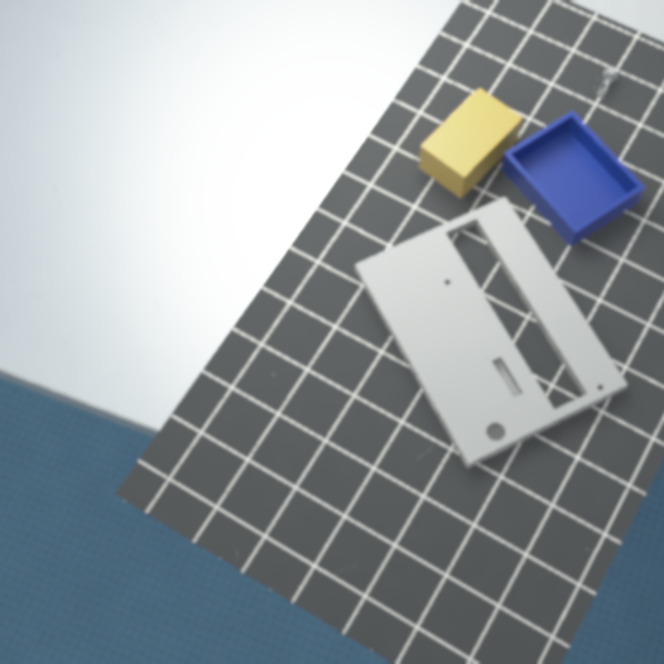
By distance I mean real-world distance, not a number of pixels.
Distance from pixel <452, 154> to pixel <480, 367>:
20.8 centimetres
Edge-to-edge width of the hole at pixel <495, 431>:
1.7 centimetres
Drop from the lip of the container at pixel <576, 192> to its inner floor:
2.3 centimetres
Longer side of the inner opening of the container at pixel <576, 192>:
9.7 centimetres
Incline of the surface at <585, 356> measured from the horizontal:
0°
